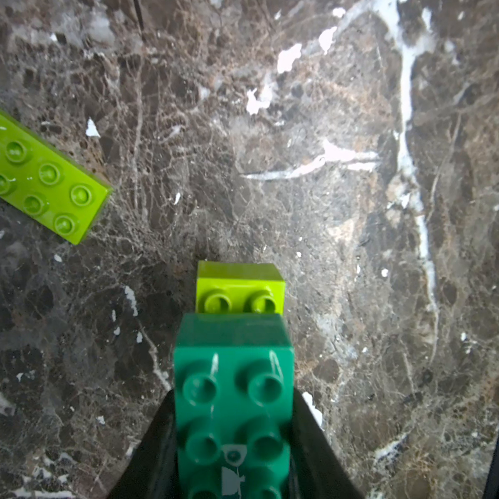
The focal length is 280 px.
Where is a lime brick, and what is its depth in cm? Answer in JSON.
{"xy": [238, 288], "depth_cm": 9.6}
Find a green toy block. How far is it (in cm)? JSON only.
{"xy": [10, 161], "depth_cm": 12.9}
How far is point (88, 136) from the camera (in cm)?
13.7
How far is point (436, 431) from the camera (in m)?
0.196
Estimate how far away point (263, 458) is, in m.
0.073
